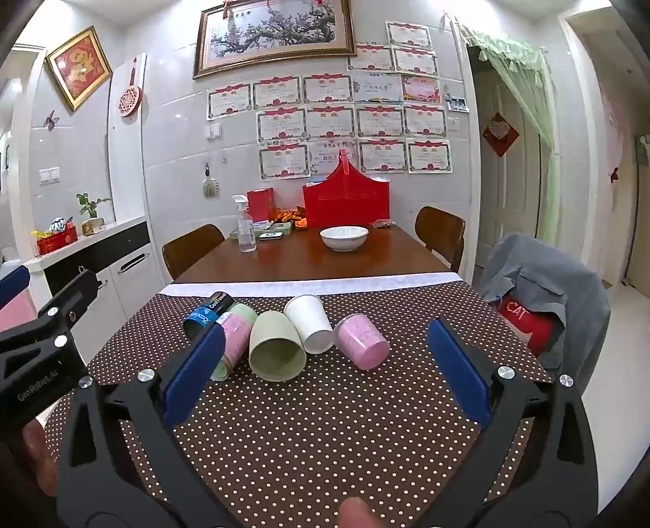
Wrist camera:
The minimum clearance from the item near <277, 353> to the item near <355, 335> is 0.049m.
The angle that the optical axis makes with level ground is 22 degrees.
